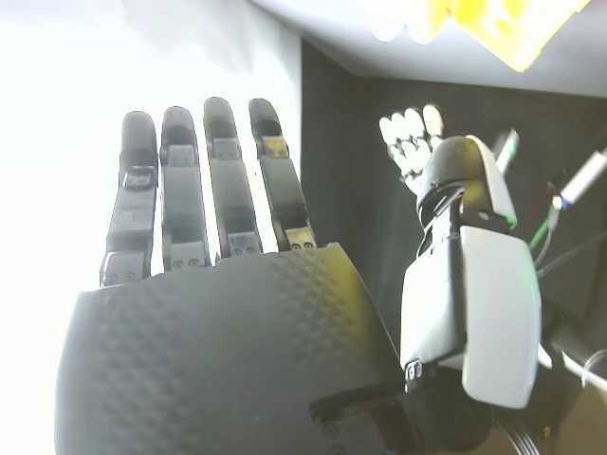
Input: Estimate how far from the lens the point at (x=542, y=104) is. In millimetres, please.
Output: Approximately 620 millimetres
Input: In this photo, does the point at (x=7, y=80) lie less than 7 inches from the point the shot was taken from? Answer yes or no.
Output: No
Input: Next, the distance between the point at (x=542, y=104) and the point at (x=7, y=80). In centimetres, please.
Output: Approximately 87.5 centimetres
